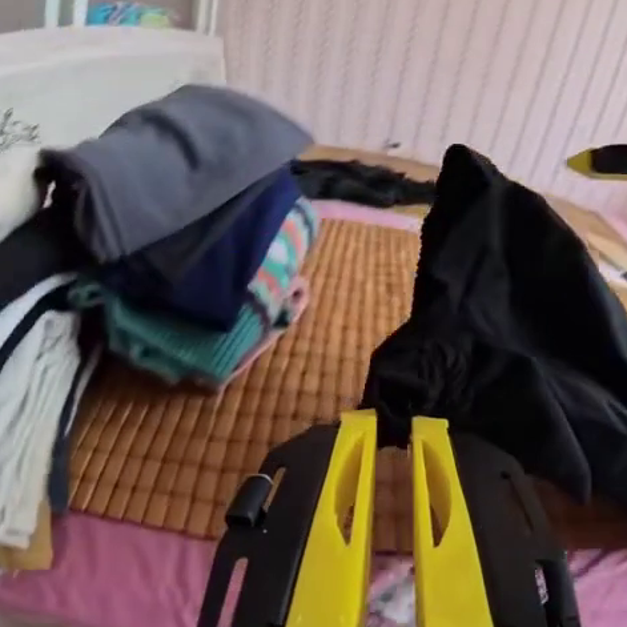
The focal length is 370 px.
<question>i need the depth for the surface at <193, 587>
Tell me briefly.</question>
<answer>The depth of the surface at <193, 587> is 0.314 m.</answer>
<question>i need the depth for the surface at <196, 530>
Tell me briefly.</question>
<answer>The depth of the surface at <196, 530> is 0.363 m.</answer>
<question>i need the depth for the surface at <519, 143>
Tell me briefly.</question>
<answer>The depth of the surface at <519, 143> is 1.937 m.</answer>
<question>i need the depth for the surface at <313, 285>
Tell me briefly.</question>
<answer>The depth of the surface at <313, 285> is 0.795 m.</answer>
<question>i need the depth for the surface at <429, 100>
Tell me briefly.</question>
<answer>The depth of the surface at <429, 100> is 1.926 m.</answer>
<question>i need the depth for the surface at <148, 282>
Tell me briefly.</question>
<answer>The depth of the surface at <148, 282> is 0.417 m.</answer>
